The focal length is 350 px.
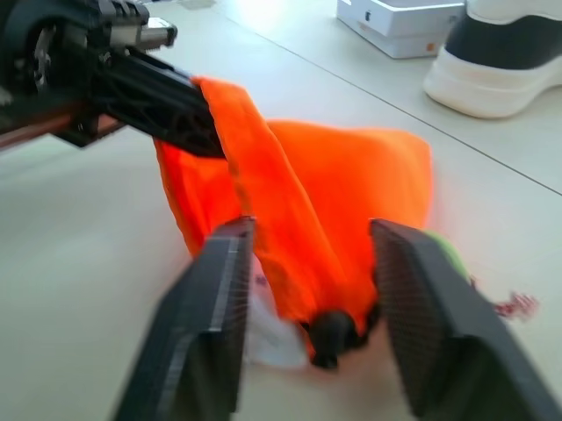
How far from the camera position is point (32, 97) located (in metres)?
0.119

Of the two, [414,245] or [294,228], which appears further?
[294,228]

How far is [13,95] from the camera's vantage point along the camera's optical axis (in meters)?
0.117

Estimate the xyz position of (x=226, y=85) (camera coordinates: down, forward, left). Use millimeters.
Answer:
(-46, 127, 19)

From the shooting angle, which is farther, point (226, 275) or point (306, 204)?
point (306, 204)

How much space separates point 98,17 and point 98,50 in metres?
0.011

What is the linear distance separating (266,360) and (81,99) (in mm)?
123

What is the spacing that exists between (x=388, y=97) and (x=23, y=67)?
29.9 cm

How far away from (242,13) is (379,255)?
574mm

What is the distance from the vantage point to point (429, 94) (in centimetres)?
32.8

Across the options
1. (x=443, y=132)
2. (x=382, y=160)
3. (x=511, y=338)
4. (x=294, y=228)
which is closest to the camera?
(x=511, y=338)

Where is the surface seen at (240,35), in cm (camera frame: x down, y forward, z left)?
(-24.2, 47.8, 5.2)

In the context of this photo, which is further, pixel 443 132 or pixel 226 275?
pixel 443 132

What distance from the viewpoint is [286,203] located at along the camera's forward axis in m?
0.121

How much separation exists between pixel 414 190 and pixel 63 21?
0.566 ft

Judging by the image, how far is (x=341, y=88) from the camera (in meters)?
0.352

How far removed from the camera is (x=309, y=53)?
426mm

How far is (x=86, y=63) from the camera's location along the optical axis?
0.409 ft

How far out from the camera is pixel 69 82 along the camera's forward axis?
12.8 cm

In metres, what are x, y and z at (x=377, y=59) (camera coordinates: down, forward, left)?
(-0.181, 0.414, -0.119)

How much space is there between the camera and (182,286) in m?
0.068

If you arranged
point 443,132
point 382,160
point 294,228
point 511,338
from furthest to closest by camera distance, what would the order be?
1. point 443,132
2. point 382,160
3. point 294,228
4. point 511,338
